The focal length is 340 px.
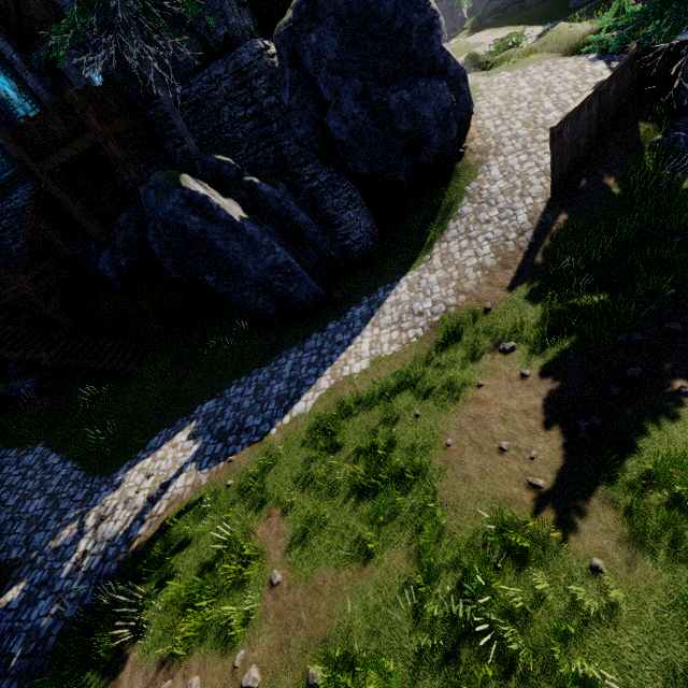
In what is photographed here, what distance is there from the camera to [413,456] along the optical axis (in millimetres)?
7500

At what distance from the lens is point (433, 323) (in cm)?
1007

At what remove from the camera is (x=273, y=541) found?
290 inches

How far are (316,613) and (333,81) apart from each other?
44.6ft

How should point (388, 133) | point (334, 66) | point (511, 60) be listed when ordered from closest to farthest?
1. point (334, 66)
2. point (388, 133)
3. point (511, 60)

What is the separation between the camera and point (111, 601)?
25.8 feet

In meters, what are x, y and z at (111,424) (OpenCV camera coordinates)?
(-8.81, 3.03, 13.02)

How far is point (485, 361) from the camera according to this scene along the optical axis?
337 inches

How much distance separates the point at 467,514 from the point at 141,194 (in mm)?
13347

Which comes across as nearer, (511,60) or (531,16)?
(511,60)

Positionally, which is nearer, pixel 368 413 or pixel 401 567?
pixel 401 567

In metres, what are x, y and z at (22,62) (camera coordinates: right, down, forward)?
(-11.61, -10.14, 12.41)

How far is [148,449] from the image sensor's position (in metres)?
11.4

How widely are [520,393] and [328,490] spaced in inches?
188

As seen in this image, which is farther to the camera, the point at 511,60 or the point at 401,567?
the point at 511,60

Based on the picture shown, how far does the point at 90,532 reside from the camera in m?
9.67

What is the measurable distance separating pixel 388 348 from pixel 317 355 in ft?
8.22

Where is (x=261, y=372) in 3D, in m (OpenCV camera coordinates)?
(-2.87, 0.99, 11.98)

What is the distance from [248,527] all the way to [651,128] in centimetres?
1697

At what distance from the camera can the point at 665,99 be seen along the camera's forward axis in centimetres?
1124

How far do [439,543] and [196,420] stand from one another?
8570 mm

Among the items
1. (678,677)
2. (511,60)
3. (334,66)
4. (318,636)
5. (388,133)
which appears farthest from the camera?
(511,60)

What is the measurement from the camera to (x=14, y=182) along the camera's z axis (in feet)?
51.4
